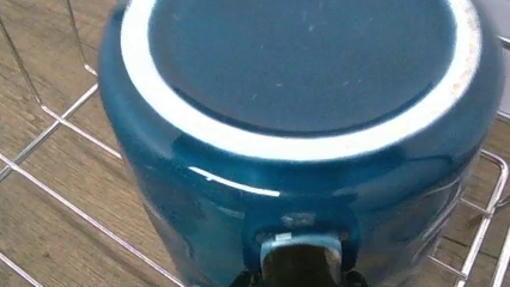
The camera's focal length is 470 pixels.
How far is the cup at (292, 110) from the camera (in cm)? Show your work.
Real size ≈ 6.7 cm
Opposite edges: (106, 114), (497, 106)
Size in the image = sqrt((497 - 106)^2 + (114 - 106)^2) = 391 px
Depth = focal length * real size / size in the image = 470 * 6.7 / 391 = 8.1 cm
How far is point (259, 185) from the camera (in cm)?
7.2
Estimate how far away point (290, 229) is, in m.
0.077
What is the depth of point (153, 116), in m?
0.075
